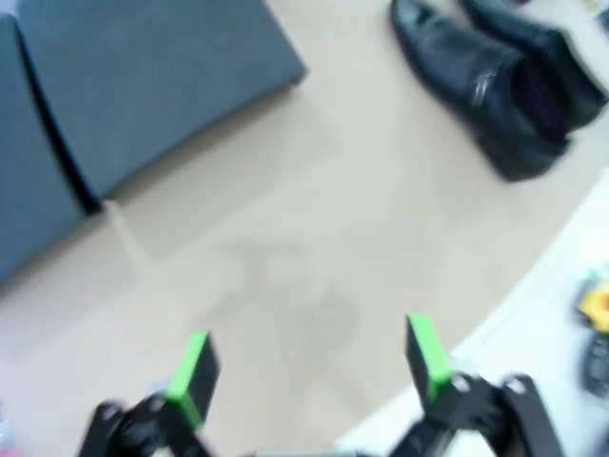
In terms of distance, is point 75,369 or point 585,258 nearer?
point 75,369

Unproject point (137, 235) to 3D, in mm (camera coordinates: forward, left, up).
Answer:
(311, 166, -1)

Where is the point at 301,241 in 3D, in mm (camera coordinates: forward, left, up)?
(329, 6, -7)

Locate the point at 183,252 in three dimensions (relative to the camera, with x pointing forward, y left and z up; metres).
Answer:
(0.315, 0.118, -0.018)

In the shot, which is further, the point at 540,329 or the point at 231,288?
the point at 540,329

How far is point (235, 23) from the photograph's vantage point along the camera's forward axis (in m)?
0.257

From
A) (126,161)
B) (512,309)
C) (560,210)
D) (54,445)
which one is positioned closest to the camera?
(126,161)

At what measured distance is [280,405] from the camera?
314mm

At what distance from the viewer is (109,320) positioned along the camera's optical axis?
30.0 cm

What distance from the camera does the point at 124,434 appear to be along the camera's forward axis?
85 mm

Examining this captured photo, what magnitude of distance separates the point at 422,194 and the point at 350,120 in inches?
4.27

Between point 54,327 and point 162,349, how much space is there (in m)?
0.130

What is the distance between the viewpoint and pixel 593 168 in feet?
1.275

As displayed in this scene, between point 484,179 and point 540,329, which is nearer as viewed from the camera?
point 484,179

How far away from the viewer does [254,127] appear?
0.332 m

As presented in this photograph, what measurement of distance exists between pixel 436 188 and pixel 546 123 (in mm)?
146

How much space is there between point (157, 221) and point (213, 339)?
0.414ft

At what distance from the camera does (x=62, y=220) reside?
240 millimetres

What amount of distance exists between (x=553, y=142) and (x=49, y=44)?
49.5 cm

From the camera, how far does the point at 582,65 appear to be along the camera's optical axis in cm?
28.4

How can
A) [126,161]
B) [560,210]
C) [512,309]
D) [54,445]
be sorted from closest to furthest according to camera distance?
[126,161], [54,445], [560,210], [512,309]

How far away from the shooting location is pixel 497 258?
35.4cm

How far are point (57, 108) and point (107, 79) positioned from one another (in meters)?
0.052
